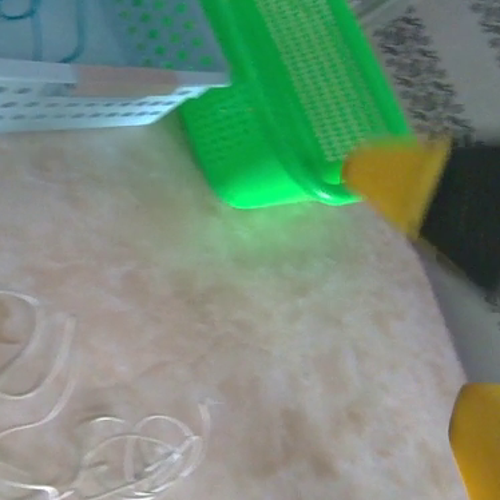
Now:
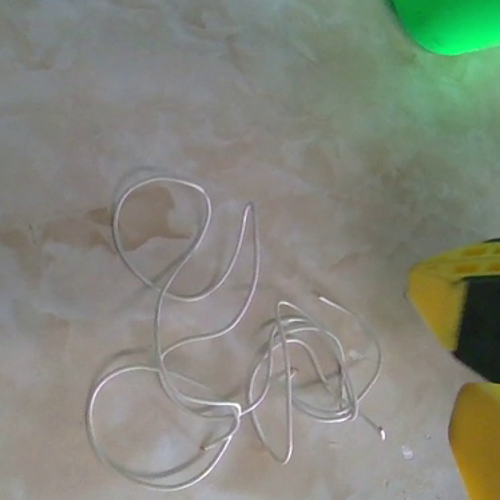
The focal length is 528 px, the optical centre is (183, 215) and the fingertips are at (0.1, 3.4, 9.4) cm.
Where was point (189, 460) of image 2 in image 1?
out of view
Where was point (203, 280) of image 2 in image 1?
[29, 380]
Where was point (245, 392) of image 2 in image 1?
[62, 481]
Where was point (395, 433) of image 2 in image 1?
out of view
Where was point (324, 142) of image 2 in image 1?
[142, 269]
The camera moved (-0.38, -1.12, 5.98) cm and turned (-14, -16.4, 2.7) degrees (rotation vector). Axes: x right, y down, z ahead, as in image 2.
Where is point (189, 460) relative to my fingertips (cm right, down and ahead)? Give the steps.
In image 1: out of view, so can't triangulate
Depth by eye: about 21.0 cm
Right of the camera = (x - centre x) * depth / focal length = (189 - 183) * 21.0 / 528 = 0.2 cm
Down from the camera = (y - centre y) * depth / focal length = (460 - 215) * 21.0 / 528 = 9.7 cm
Offset = (right, down, depth) - fingertips = (0.2, 9.7, 21.0) - (0.1, 3.4, 9.4) = (0.1, 6.3, 11.6) cm
Between the fingers? no
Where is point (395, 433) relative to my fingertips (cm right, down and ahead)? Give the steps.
In image 1: out of view, so can't triangulate
Depth by eye: about 25.7 cm
Right of the camera = (x - centre x) * depth / focal length = (395 - 183) * 25.7 / 528 = 10.3 cm
Down from the camera = (y - centre y) * depth / focal length = (433 - 215) * 25.7 / 528 = 10.6 cm
Offset = (right, down, depth) - fingertips = (10.3, 10.6, 25.7) - (0.1, 3.4, 9.4) = (10.2, 7.2, 16.3) cm
Between the fingers? no
